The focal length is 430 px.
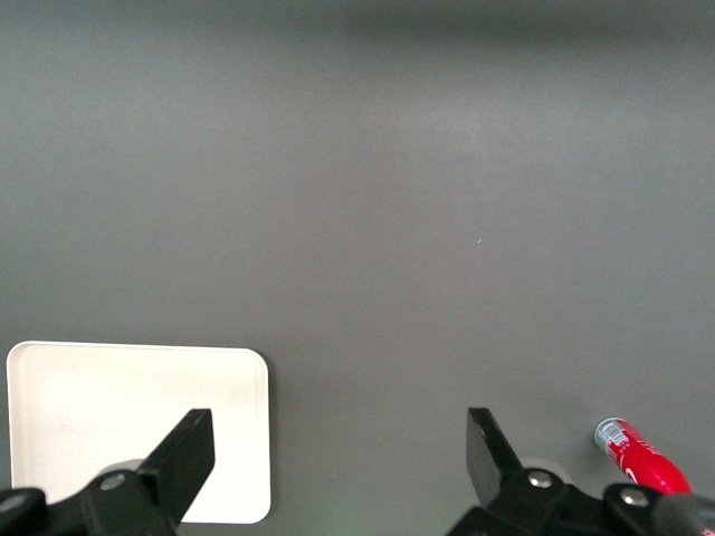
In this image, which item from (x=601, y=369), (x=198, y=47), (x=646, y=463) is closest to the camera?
(x=646, y=463)

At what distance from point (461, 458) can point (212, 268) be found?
1.458 feet

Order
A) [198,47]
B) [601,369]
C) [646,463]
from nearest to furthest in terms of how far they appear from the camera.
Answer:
[646,463] < [198,47] < [601,369]

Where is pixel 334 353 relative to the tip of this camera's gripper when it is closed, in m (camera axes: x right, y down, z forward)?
(-0.029, 0.065, 0.448)

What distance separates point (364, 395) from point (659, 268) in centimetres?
44.0

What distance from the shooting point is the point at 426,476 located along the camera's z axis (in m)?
0.621

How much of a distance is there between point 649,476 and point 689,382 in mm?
184

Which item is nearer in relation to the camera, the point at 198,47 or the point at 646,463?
the point at 646,463

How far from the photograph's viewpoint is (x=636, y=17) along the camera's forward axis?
21.36 inches

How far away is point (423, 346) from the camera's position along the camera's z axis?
59.9 cm

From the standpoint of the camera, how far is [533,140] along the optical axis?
1.847 ft

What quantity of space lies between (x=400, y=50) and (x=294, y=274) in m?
0.325

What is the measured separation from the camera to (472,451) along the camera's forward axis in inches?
5.10

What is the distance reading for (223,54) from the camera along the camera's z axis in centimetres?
55.9

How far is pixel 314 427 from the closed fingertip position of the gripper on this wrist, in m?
0.496

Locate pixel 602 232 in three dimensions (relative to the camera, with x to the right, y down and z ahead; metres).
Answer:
(0.323, -0.048, 0.575)

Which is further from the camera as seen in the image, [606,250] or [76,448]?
[76,448]

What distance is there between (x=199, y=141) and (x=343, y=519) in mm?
577

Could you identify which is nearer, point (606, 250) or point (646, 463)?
point (646, 463)

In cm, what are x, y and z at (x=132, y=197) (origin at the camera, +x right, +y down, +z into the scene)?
(-31.4, -9.8, 58.3)

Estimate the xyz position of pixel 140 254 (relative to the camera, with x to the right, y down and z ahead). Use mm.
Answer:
(-308, -20, 592)

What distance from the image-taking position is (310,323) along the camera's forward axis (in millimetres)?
599

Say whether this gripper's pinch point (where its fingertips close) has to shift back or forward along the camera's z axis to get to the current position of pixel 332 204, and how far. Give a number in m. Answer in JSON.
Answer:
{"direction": "forward", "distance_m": 0.424}

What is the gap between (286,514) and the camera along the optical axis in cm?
63.1

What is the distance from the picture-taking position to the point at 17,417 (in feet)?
2.042

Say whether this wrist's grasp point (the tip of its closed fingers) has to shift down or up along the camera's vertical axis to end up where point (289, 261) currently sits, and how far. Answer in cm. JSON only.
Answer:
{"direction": "up", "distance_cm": 6.3}

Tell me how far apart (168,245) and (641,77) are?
26.18 inches
